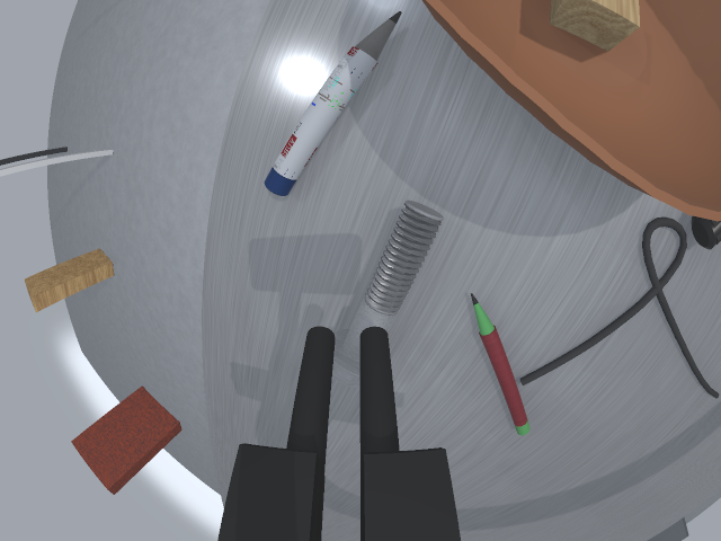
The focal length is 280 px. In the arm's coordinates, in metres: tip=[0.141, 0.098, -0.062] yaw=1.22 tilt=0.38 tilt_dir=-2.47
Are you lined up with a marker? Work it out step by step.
Marker: at (327, 108)
Spot straight below the gripper: (367, 308)
Offset right in the picture ≈ -0.024 m
Offset up in the picture ≈ 0.099 m
Picture right, in the arm's axes = (cos(yaw), sin(yaw)) = (cos(1.22), sin(1.22)) = (0.344, 0.939)
Picture up, in the arm's axes = (-sin(yaw), cos(yaw)) = (-0.939, 0.344)
Move = offset right × picture right + offset up × picture up = -0.024 × (0.344, 0.939) + 0.099 × (-0.939, 0.344) = (-0.101, 0.012) m
New position = tip + move = (0.141, 0.098) + (-0.101, 0.012) = (0.040, 0.110) m
Distance to move = √((-0.101)² + 0.012²) = 0.102 m
Lined up (within 0.02 m)? 0.102 ≥ 0.02, so no
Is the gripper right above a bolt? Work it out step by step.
Bolt: at (386, 286)
Spot straight below the gripper: (367, 308)
Offset right in the picture ≈ 0.010 m
Offset up in the picture ≈ 0.013 m
Picture right, in the arm's axes = (cos(yaw), sin(yaw)) = (cos(1.22), sin(1.22)) = (0.344, 0.939)
Picture up, in the arm's axes = (-sin(yaw), cos(yaw)) = (-0.939, 0.344)
Move = offset right × picture right + offset up × picture up = 0.010 × (0.344, 0.939) + 0.013 × (-0.939, 0.344) = (-0.009, 0.014) m
New position = tip + move = (0.141, 0.098) + (-0.009, 0.014) = (0.132, 0.112) m
Distance to move = √((-0.009)² + 0.014²) = 0.017 m
Lined up (within 0.02 m)? 0.017 < 0.02, so yes
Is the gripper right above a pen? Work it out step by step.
Pen: at (501, 369)
Spot straight below the gripper: (367, 308)
Offset right in the picture ≈ 0.078 m
Offset up in the picture ≈ -0.038 m
Picture right, in the arm's axes = (cos(yaw), sin(yaw)) = (cos(1.22), sin(1.22)) = (0.344, 0.939)
Picture up, in the arm's axes = (-sin(yaw), cos(yaw)) = (-0.939, 0.344)
Move = offset right × picture right + offset up × picture up = 0.078 × (0.344, 0.939) + (-0.038) × (-0.939, 0.344) = (0.063, 0.060) m
New position = tip + move = (0.141, 0.098) + (0.063, 0.060) = (0.204, 0.158) m
Distance to move = √(0.063² + 0.060²) = 0.087 m
Lined up (within 0.02 m)? 0.087 ≥ 0.02, so no
